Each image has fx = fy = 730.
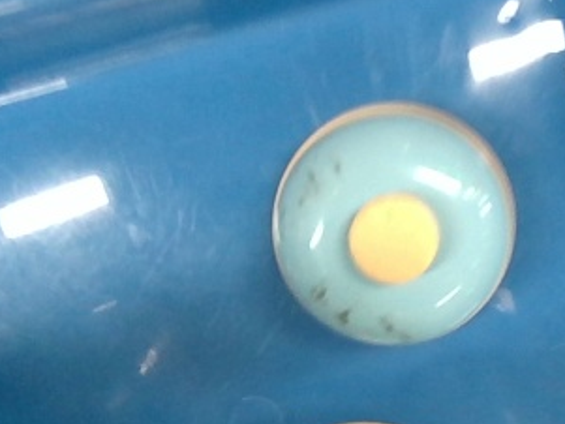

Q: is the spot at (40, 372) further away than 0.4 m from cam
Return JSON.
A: {"value": false}
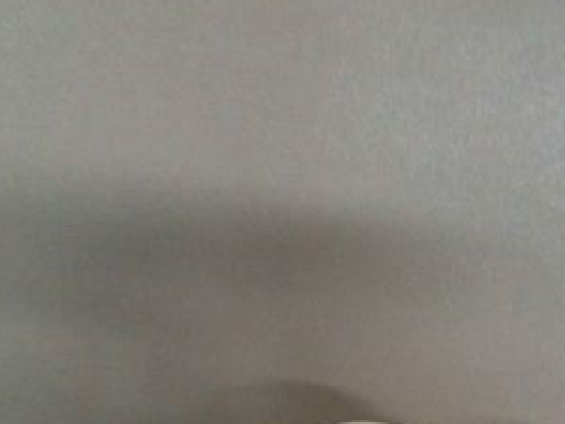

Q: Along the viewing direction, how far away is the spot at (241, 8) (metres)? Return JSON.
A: {"value_m": 0.203}
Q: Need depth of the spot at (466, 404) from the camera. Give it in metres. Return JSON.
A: {"value_m": 0.193}
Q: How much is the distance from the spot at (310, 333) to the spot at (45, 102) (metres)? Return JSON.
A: {"value_m": 0.096}
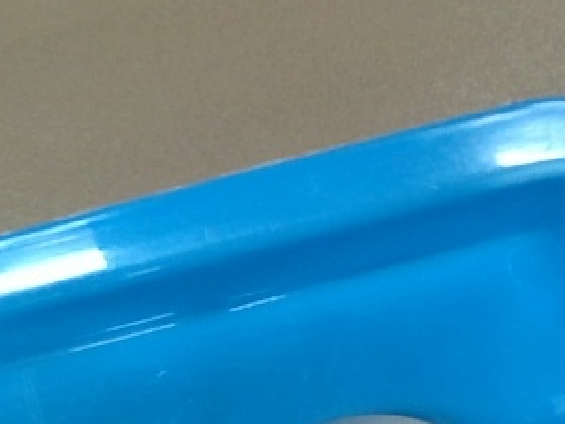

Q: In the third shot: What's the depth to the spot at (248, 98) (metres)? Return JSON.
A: {"value_m": 0.166}
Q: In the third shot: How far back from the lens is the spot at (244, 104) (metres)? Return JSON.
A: {"value_m": 0.166}
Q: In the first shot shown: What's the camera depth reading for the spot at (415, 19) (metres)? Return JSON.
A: {"value_m": 0.199}
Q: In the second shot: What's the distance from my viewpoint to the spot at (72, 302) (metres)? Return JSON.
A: {"value_m": 0.213}
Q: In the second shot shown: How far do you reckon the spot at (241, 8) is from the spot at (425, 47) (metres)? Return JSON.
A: {"value_m": 0.051}
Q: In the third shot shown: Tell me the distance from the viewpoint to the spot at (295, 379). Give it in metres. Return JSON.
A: {"value_m": 0.159}
